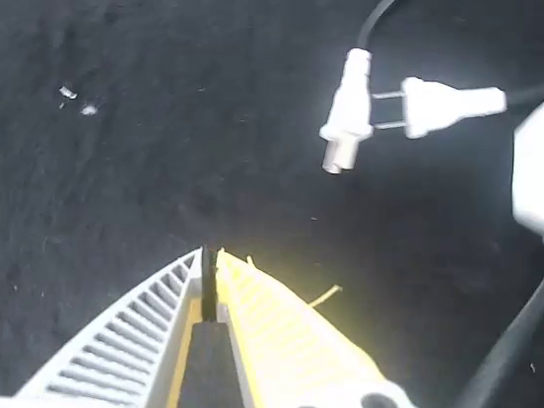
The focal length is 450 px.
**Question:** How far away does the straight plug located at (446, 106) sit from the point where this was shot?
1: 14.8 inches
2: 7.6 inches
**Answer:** 2

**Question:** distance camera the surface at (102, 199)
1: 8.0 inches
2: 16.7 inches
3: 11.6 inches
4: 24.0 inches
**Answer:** 1

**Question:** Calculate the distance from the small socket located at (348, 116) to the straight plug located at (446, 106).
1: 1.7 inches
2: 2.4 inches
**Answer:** 1

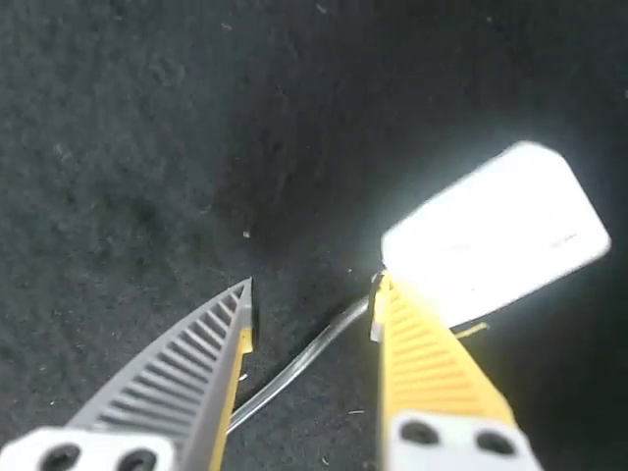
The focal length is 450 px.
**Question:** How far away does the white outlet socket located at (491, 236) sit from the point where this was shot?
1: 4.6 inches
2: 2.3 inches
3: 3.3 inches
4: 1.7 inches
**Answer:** 1

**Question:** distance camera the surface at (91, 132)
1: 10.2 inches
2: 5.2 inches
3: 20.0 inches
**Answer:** 2

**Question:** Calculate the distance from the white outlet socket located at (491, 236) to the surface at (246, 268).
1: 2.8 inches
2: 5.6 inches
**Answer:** 1

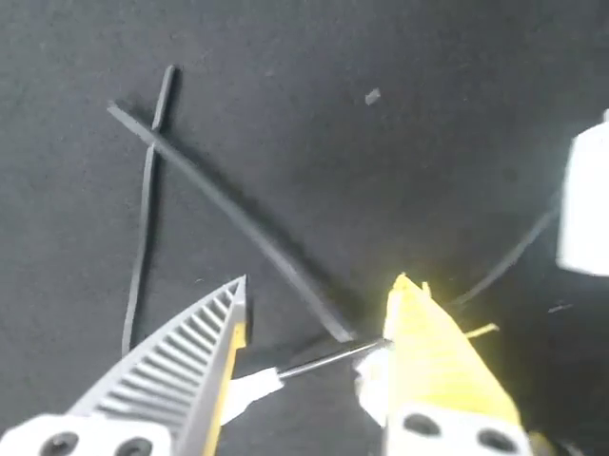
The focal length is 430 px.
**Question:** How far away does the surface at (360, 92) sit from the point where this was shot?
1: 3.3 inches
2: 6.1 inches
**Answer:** 2

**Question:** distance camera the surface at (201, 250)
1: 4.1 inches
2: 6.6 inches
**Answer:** 2

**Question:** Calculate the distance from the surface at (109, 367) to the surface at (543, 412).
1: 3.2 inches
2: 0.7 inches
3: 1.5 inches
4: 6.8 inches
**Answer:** 4

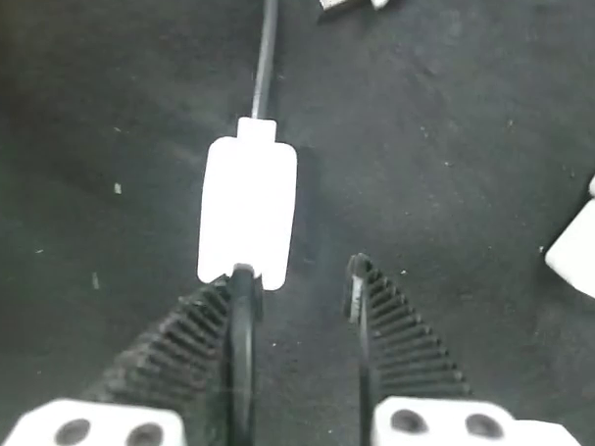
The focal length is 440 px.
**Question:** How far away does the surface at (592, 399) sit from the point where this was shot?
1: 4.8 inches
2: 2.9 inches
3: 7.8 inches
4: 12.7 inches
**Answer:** 3

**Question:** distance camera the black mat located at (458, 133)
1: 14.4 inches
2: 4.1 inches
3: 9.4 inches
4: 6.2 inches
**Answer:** 4

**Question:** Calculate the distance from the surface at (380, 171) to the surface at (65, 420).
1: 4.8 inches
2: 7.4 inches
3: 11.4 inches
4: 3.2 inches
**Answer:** 1

